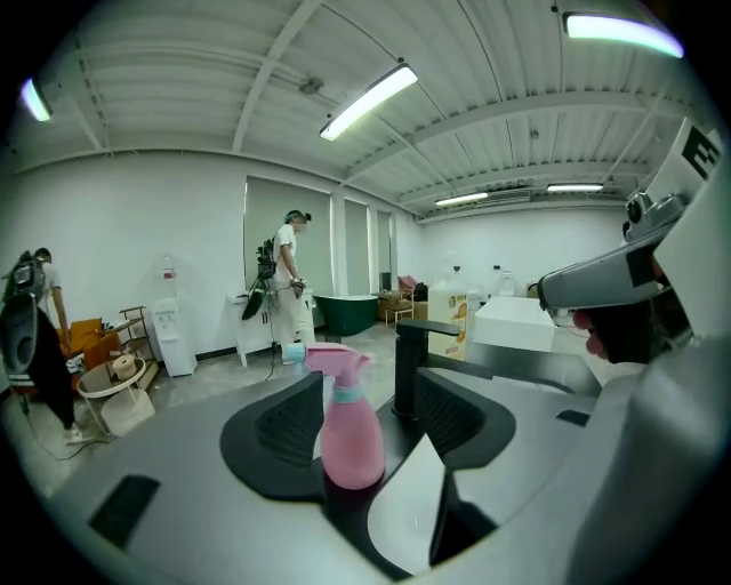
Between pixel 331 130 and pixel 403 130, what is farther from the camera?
pixel 403 130

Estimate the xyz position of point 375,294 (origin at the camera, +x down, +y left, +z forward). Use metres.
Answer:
(0.081, -0.182, 3.402)

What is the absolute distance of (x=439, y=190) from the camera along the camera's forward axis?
3.154 metres

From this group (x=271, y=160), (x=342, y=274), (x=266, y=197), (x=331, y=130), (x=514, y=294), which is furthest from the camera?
(x=514, y=294)

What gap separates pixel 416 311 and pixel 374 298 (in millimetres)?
735

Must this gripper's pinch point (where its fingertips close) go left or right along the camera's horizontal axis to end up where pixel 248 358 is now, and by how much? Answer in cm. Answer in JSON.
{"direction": "left", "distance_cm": 144.5}

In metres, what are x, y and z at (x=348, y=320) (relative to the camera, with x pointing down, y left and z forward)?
(0.452, 0.253, 2.524)

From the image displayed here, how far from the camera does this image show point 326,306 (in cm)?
247.7

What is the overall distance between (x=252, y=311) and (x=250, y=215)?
55.60 inches

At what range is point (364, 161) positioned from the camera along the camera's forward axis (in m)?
2.387

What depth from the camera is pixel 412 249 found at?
4.753m

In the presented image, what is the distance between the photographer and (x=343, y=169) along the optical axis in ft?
8.776

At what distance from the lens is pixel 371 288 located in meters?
3.811

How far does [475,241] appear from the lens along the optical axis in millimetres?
3994

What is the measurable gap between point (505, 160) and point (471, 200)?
5.230 feet

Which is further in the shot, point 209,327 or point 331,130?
point 209,327

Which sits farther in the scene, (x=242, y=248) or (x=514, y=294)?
(x=514, y=294)

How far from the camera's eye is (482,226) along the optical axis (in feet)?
12.487

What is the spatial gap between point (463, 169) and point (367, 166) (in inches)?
69.11

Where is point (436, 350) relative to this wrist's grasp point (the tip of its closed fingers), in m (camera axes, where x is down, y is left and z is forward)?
(0.110, -0.184, 0.325)

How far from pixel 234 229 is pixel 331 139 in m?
1.608

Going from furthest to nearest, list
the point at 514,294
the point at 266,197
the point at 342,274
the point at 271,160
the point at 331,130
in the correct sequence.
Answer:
the point at 514,294 > the point at 342,274 > the point at 266,197 > the point at 271,160 > the point at 331,130

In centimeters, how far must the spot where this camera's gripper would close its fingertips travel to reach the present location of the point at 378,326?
289.8

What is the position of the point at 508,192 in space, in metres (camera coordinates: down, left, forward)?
(-2.043, -2.982, 2.705)

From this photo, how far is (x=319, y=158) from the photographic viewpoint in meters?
2.272

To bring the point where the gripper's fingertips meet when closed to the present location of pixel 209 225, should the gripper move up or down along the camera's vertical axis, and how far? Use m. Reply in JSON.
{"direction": "up", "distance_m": 0.839}

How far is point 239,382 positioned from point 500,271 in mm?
5320
